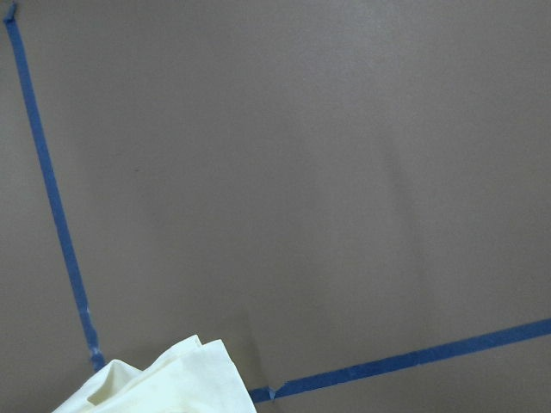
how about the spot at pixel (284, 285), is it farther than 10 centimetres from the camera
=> yes
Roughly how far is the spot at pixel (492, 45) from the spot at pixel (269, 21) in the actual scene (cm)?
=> around 16 centimetres
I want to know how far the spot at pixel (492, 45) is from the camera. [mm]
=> around 271 millimetres
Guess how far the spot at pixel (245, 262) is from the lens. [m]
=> around 0.29 metres
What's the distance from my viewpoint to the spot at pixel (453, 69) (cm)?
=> around 27 centimetres
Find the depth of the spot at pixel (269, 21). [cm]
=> around 30 centimetres
